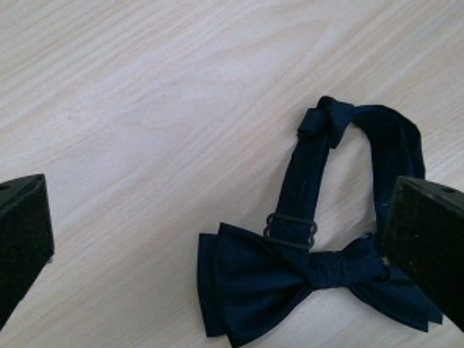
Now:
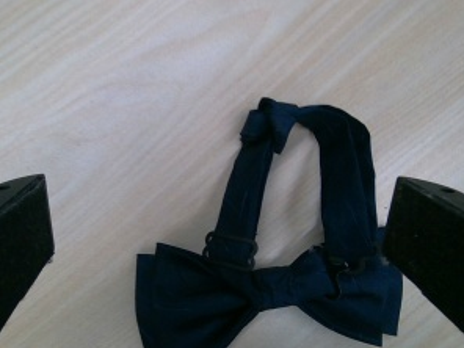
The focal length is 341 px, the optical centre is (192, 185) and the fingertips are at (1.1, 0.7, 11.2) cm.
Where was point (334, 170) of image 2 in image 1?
[387, 164]
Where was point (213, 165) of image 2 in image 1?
[272, 157]
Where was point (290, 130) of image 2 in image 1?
[345, 128]
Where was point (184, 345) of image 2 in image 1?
[242, 317]
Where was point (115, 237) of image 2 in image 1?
[179, 217]
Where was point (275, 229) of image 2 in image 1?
[327, 218]
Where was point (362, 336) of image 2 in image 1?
[410, 320]
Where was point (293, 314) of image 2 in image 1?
[346, 295]
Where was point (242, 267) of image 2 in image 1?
[301, 245]
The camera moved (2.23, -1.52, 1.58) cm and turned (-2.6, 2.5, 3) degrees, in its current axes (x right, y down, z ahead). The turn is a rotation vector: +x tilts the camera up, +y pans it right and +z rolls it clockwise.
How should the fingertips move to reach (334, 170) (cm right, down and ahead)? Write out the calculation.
In image 1: (387, 164)
Lens distortion: small
Without the rotation = (387, 164) rotated by (2.6, -2.5, -3) degrees = (367, 139)
Disparity in x = 367 - 334 = 33 px
Pixels from centre = 367 - 192 = 175 px
Depth = (focal length · move right - pixels from centre · move ahead) / disparity = (341 · 2.23 - 175 · 1.58) / 33 = (760.43 - 276.5) / 33 = 483.93 / 33 = 14.7 cm
Right of the camera = (x - centre x) · depth / focal length = (334 - 192) · 14.7 / 341 = 6.1 cm
Down from the camera = (y - centre y) · depth / focal length = (170 - 185) · 14.7 / 341 = -0.6 cm
From the fingertips = (right, down, depth) - fingertips = (6.1, -0.6, 14.7) - (1.1, 0.7, 11.2) = (5.0, -1.3, 3.5) cm
Between the fingers? no
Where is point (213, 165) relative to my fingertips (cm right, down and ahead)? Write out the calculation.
In image 1: (272, 157)
Lens distortion: small
Without the rotation = (272, 157) rotated by (2.6, -2.5, -3) degrees = (255, 138)
Disparity in x = 255 - 213 = 42 px
Pixels from centre = 255 - 192 = 63 px
Depth = (focal length · move right - pixels from centre · move ahead) / disparity = (341 · 2.23 - 63 · 1.58) / 42 = (760.43 - 99.54) / 42 = 660.89 / 42 = 15.7 cm
Right of the camera = (x - centre x) · depth / focal length = (213 - 192) · 15.7 / 341 = 1.0 cm
Down from the camera = (y - centre y) · depth / focal length = (165 - 185) · 15.7 / 341 = -0.9 cm
From the fingertips = (right, down, depth) - fingertips = (1.0, -0.9, 15.7) - (1.1, 0.7, 11.2) = (-0.1, -1.6, 4.5) cm
Between the fingers? no
